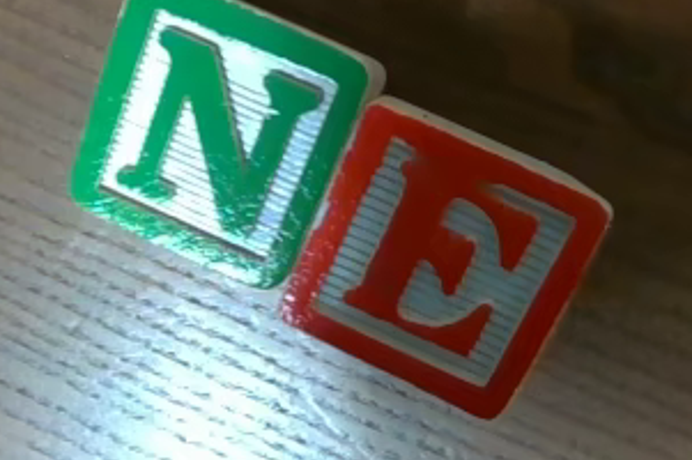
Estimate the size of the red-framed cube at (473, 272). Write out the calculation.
Physical size ≈ 2.9 cm
Endpoints: (327, 200), (558, 314)
Size in the image = sqrt((558 - 327)^2 + (314 - 200)^2) = 258 px
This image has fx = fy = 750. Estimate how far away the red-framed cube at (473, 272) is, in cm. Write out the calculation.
Depth = focal length * physical size / size in the image = 750 * 2.9 / 258 = 8.4 cm
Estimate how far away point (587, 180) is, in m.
0.109
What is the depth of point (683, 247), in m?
0.108
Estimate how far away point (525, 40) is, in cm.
10.6
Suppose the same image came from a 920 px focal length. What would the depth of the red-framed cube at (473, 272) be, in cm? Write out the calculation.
Depth = focal length * physical size / size in the image = 920 * 2.9 / 258 = 10.3 cm
